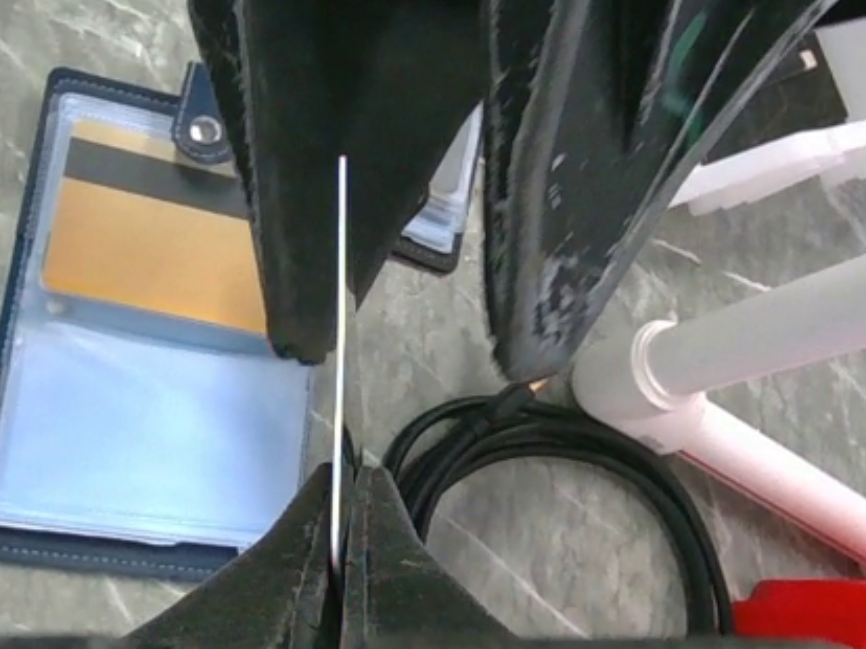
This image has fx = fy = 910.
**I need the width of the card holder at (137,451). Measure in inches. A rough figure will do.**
4 inches

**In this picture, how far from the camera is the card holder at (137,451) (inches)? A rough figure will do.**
11 inches

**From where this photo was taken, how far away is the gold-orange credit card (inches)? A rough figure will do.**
11 inches

